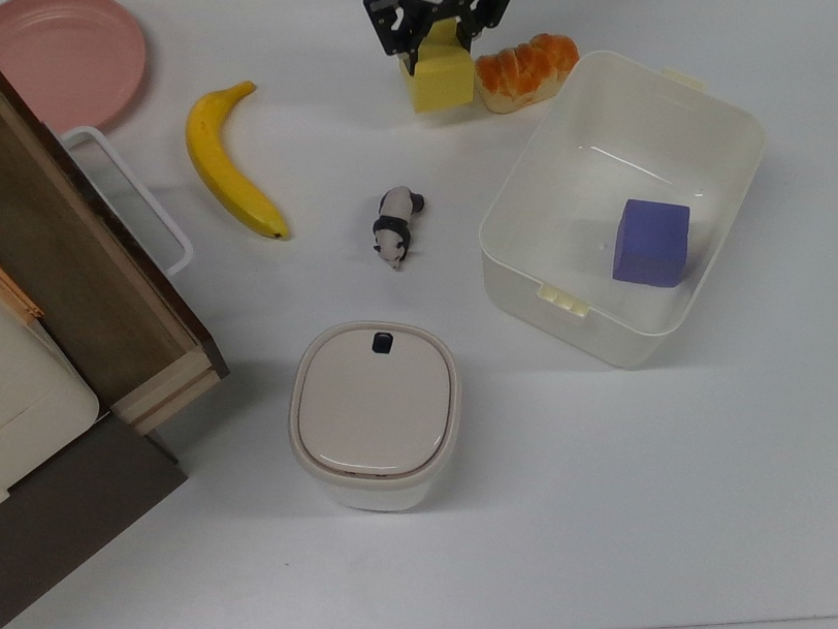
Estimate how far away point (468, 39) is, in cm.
89.0
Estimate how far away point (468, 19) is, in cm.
85.2
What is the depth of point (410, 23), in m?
0.85
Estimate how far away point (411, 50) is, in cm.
86.6
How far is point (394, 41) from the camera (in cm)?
84.8
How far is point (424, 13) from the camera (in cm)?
82.4
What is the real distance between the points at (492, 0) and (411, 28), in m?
0.08
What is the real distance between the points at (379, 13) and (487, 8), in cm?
12.3
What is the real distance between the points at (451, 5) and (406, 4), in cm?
4.6
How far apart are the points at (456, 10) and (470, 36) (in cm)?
4.6
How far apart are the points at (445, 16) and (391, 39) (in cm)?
5.4
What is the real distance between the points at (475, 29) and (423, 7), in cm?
7.3
